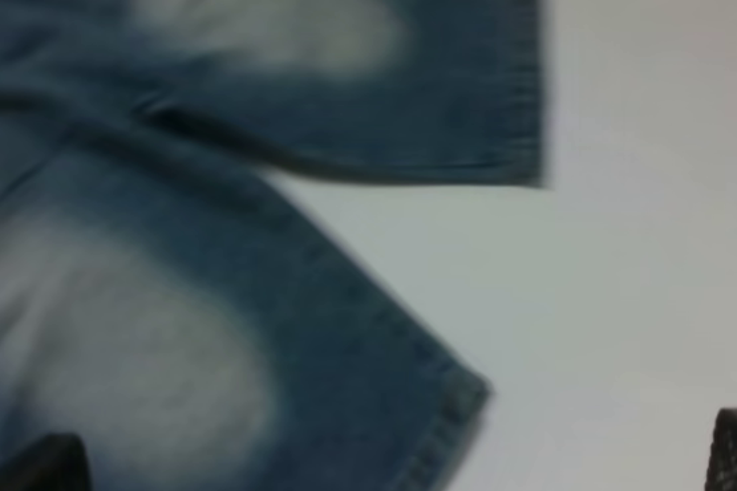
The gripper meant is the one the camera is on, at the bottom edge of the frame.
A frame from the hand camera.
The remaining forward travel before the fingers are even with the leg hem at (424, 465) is 223 mm.
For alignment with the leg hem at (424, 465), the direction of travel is right.
